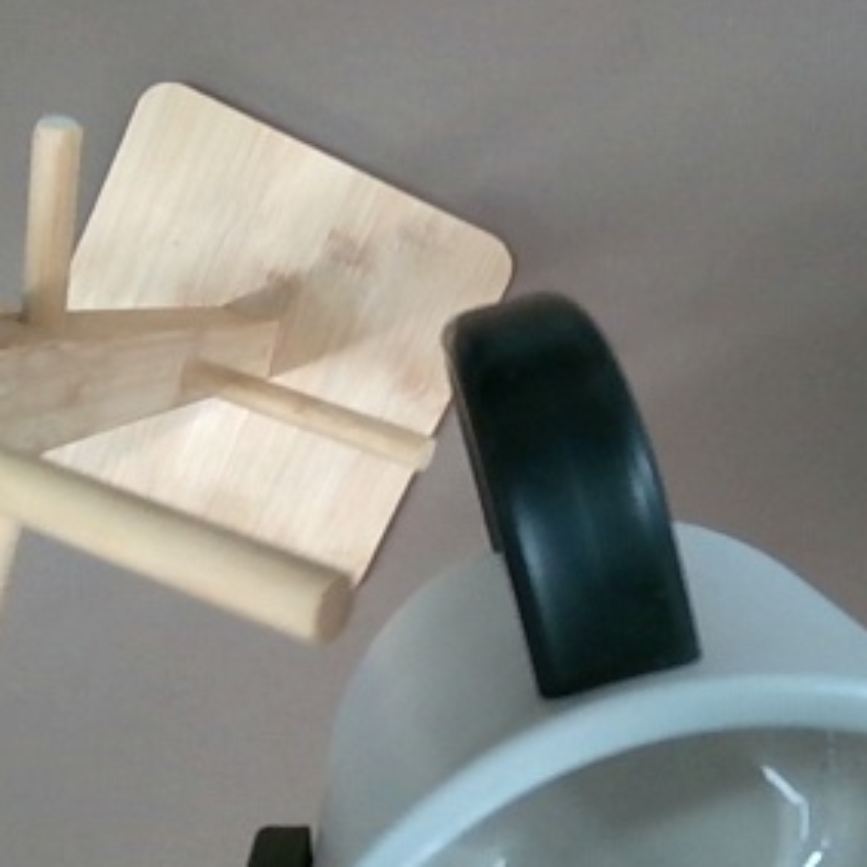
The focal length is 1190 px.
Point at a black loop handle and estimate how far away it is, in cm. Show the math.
Location: (562, 461)
Opposite edges: (518, 298), (621, 677)
Size in the image = √((621 − 518)² + (677 − 298)²) = 393 px
Physical size ≈ 3.9 cm
Depth = focal length × physical size / size in the image = 1190 × 3.9 / 393 = 11.8 cm
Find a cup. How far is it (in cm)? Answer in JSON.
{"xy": [577, 675], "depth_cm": 11.3}
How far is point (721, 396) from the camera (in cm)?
46.8
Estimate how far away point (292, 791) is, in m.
0.513
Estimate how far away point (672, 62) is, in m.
0.451
